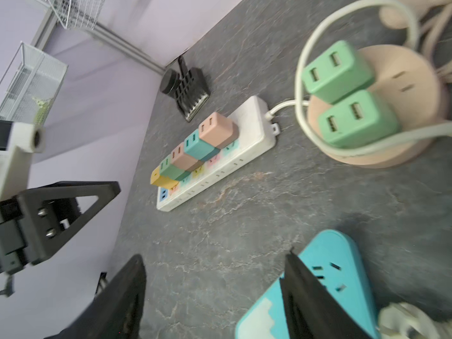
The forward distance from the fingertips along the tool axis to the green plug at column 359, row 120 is 8.2 cm.
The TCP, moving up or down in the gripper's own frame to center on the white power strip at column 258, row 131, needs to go 2.3 cm down.
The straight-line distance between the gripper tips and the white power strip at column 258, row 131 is 21.4 cm.
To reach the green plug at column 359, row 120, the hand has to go right.
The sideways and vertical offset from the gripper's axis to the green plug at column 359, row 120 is 10.3 cm right and 3.5 cm up.
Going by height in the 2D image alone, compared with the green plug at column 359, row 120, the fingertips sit lower.
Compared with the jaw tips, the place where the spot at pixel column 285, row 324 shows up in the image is lower.
